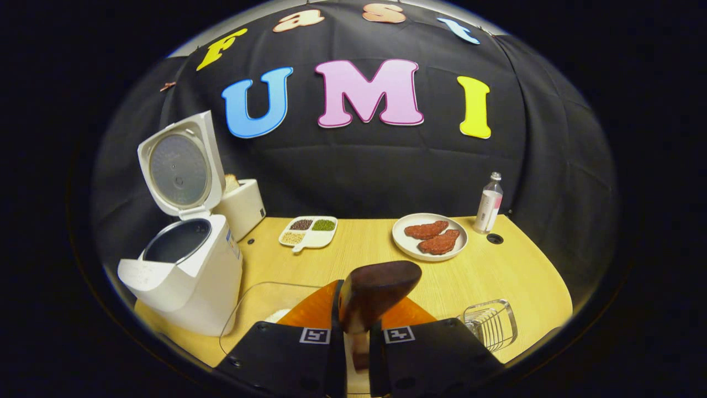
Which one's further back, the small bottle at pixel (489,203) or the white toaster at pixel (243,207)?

The white toaster

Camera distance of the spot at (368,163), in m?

About 0.594 m

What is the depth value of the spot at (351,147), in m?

About 0.575 m

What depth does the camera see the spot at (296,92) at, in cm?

About 48.7 cm

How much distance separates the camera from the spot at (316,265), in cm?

About 37.4 cm

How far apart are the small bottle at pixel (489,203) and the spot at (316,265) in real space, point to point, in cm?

About 48.1 cm

